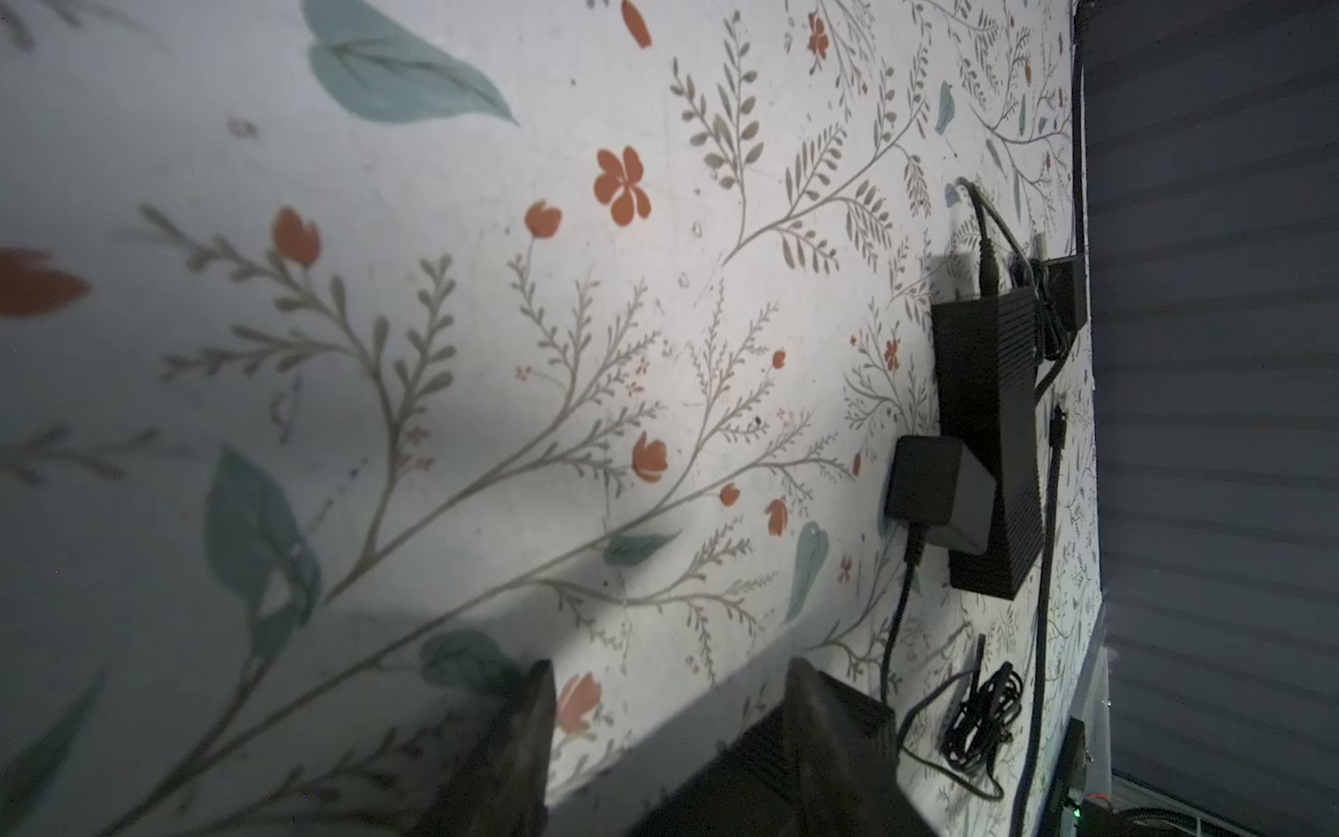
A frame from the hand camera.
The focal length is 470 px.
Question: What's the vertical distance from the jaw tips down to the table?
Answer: 20 millimeters.

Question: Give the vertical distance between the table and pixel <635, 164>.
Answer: 0 millimeters.

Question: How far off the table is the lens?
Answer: 91 millimeters.

